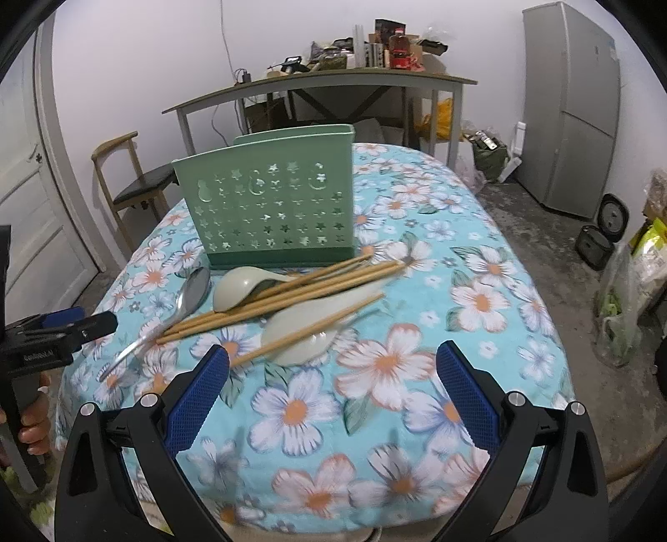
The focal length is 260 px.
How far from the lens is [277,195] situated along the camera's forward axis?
235 millimetres

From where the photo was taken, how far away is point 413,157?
51.9 centimetres

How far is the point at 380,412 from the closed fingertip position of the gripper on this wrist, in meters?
0.076

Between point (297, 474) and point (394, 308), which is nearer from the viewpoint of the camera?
point (297, 474)

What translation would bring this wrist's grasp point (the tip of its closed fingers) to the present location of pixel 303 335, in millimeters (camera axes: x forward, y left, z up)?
(72, 23, -11)

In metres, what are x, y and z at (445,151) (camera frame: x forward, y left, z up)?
(1.348, -0.711, 0.775)

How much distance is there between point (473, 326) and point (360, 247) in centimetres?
15.7

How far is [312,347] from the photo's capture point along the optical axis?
203mm

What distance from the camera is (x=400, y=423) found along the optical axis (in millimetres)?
154

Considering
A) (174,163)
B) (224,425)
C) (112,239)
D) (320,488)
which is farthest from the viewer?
(112,239)

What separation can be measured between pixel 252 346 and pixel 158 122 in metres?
1.760

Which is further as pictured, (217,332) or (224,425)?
(217,332)

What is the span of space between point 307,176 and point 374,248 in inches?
4.78

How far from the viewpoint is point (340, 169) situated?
214mm

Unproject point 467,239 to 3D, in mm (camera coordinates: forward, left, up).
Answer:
(293, -175, 46)

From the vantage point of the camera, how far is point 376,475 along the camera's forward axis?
5.21 inches

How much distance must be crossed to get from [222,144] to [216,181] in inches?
82.03

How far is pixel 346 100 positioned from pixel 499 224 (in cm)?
128.2

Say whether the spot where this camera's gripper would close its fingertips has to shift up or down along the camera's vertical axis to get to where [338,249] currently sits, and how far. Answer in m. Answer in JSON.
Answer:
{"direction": "up", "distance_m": 0.064}

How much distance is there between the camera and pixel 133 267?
12.10 inches

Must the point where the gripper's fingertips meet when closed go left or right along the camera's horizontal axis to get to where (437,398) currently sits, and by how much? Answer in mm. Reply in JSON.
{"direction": "right", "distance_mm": 78}

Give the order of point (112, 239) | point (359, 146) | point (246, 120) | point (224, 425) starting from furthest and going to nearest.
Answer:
point (246, 120) → point (112, 239) → point (359, 146) → point (224, 425)

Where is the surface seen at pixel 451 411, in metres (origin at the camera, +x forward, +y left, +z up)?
(0.154, -0.088, -0.099)

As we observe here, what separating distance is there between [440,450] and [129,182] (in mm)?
1694

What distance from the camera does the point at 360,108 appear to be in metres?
1.451

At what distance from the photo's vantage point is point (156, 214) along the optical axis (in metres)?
1.353

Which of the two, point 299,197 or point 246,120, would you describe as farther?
point 246,120
